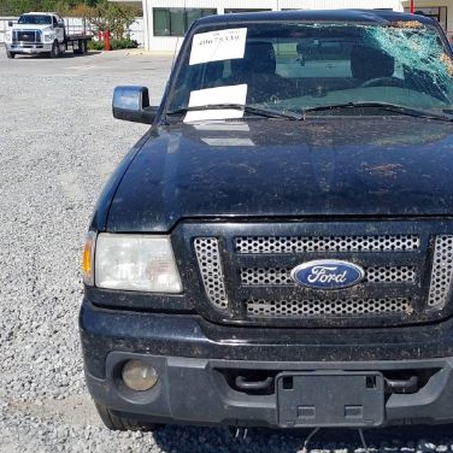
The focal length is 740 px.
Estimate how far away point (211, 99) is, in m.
3.875
